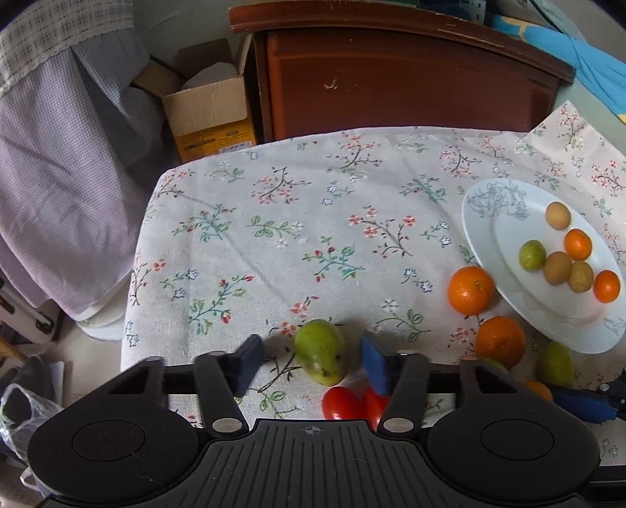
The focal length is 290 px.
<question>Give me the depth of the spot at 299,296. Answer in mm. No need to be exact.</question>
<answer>I'd say 190 millimeters.</answer>
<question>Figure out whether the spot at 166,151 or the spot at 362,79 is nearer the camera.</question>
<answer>The spot at 362,79 is nearer.</answer>
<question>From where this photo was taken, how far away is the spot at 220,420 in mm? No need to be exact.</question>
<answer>The spot at 220,420 sits about 61 millimeters away.</answer>
